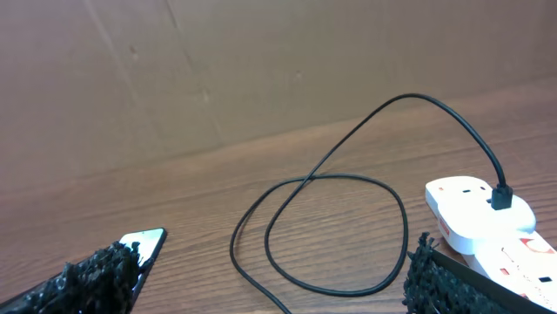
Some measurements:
1. what is distance of the white adapter at pixel (474,225) to the camera
A rough figure will do.
About 242 mm.
2. how much further does the gripper need to advance to be level with the black plug
A rough figure will do.
About 131 mm.
3. Determine the left-right offset of the white adapter at pixel (474,225) from the fingertips. A rough figure will do.
Right 171 mm.
4. gripper has to go right for the black plug? (yes/no)
Yes.
